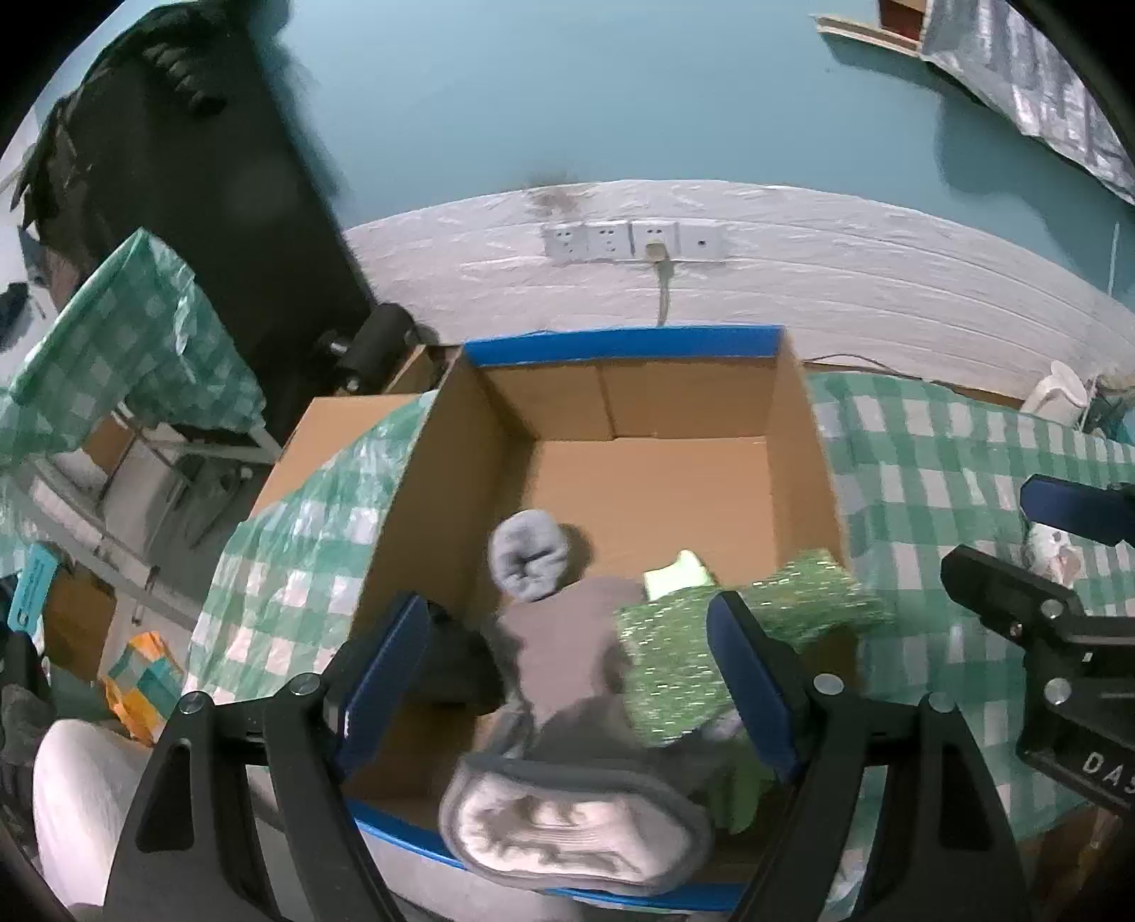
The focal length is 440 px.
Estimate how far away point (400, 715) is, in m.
0.207
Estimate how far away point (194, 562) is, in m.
0.889
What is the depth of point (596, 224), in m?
0.693
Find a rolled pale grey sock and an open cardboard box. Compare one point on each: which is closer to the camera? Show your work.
Rolled pale grey sock: pixel (528, 557), depth ≈ 26.6 cm
Open cardboard box: pixel (652, 490), depth ≈ 32.2 cm
Comparison: 26.6 < 32.2
Answer: rolled pale grey sock
